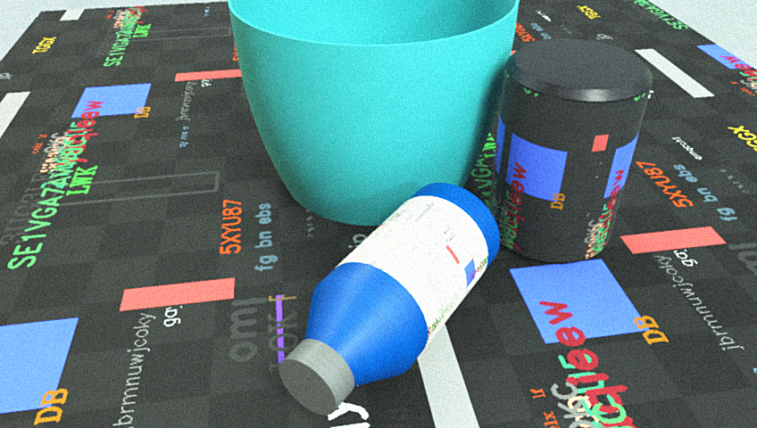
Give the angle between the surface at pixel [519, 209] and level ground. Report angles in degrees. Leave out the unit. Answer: 90
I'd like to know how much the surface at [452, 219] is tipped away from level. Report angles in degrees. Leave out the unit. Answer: 23
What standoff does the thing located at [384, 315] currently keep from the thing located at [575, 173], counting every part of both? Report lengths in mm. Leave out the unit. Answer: 27
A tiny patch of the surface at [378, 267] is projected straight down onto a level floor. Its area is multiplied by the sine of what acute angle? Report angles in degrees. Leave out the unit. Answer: 87
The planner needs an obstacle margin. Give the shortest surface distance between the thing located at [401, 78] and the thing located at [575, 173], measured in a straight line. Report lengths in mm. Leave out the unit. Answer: 5
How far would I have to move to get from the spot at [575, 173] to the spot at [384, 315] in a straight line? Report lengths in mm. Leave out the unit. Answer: 130
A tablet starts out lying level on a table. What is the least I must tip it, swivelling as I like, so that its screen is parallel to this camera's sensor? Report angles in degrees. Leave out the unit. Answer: 53
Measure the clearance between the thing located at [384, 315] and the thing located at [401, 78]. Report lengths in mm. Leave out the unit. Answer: 14
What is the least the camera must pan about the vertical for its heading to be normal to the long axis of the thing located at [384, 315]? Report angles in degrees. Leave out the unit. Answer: 57
